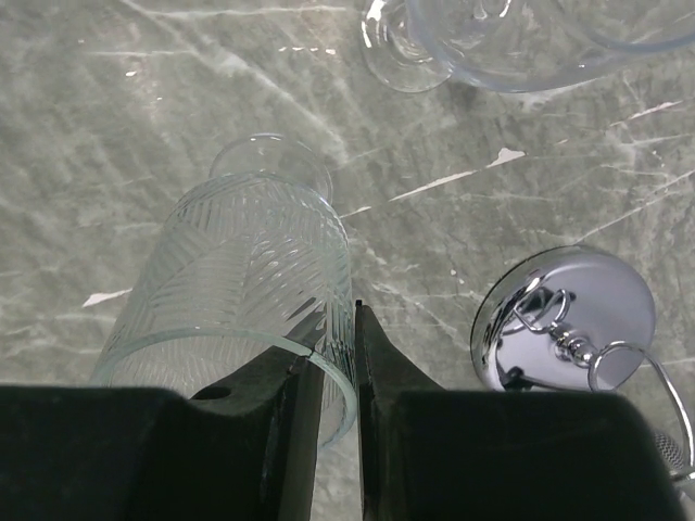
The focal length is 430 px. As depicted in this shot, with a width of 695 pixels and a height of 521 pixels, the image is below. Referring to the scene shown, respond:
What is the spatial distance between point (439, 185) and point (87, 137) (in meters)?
0.227

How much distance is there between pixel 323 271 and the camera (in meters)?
0.127

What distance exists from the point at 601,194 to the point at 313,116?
0.711ft

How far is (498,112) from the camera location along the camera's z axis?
0.931 feet

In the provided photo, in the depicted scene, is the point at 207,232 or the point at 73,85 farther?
the point at 73,85

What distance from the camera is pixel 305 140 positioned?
0.276 meters

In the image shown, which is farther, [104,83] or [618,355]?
[618,355]

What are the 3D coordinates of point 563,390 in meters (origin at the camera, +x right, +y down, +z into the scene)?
(0.170, 0.109, 0.349)

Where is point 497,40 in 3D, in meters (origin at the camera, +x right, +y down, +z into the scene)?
(0.090, -0.137, 0.268)

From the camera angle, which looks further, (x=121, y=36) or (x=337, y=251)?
(x=121, y=36)

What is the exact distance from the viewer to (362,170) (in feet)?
0.942

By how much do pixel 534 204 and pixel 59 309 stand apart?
34.7 centimetres

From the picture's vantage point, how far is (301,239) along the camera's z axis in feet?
0.422

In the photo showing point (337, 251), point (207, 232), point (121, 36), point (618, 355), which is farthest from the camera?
point (618, 355)

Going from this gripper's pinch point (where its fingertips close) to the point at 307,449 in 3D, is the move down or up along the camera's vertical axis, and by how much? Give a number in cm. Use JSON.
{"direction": "down", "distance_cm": 2.6}

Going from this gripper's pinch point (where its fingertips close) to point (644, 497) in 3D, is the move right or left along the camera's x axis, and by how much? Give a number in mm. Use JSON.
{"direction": "right", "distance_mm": 25}

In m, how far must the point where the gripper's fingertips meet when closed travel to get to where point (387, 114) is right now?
0.171

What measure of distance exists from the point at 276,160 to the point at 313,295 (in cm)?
18.2

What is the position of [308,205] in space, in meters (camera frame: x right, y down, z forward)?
(-0.016, -0.017, 0.142)

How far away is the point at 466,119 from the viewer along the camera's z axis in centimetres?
28.3

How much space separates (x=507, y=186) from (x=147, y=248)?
254 mm

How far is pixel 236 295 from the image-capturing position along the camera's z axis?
0.347 ft

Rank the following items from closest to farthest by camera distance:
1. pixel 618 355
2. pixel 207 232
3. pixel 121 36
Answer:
1. pixel 207 232
2. pixel 121 36
3. pixel 618 355

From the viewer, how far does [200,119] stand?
10.42 inches

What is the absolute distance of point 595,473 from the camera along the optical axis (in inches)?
1.19

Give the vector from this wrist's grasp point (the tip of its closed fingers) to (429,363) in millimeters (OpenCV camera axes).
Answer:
(65, 67, 200)

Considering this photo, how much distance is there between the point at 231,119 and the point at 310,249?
17.4cm
